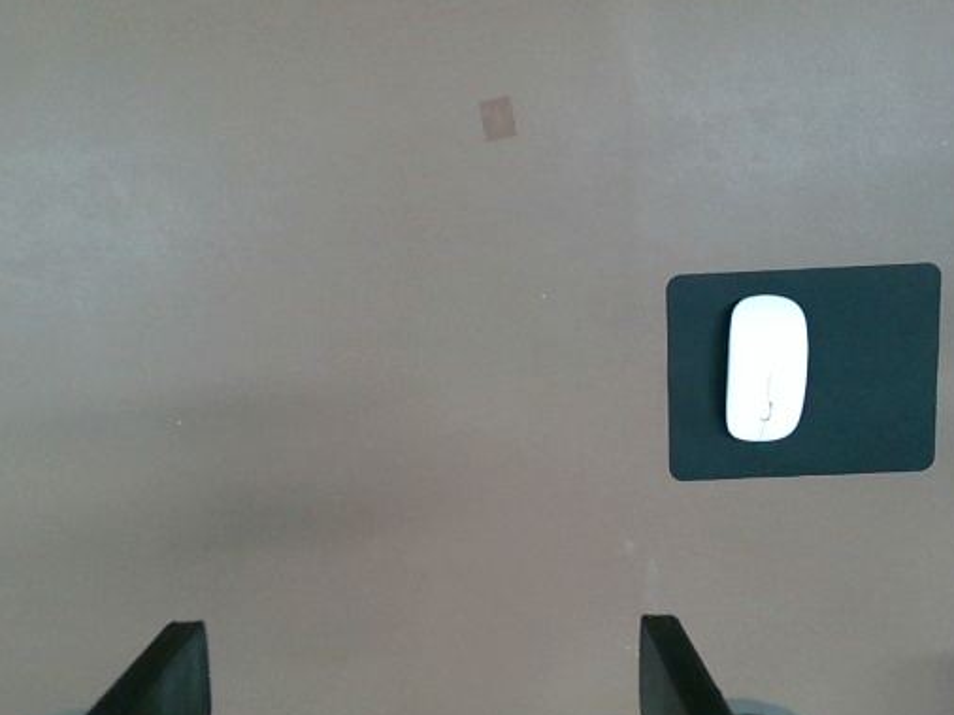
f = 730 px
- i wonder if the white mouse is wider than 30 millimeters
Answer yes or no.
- Yes.
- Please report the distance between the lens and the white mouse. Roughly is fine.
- About 543 millimeters from the camera.
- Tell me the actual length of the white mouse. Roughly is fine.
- Roughly 112 millimeters.
